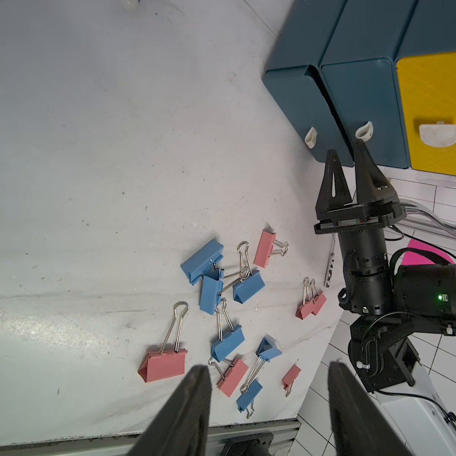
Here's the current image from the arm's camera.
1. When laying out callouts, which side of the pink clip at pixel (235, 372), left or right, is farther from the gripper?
left
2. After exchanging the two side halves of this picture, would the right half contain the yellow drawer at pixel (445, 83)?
no
